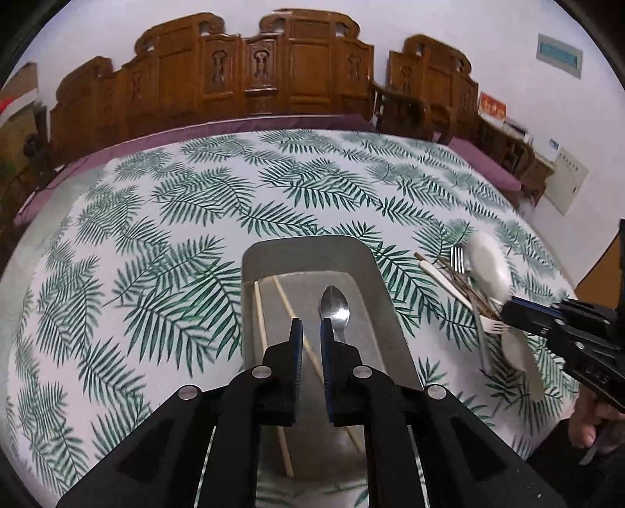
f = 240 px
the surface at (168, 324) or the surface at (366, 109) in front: surface at (168, 324)
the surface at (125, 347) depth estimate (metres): 0.19
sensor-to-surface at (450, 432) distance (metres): 0.05
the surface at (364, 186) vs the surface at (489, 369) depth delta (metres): 0.21
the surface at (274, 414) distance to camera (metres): 0.07
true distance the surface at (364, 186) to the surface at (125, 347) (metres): 0.43
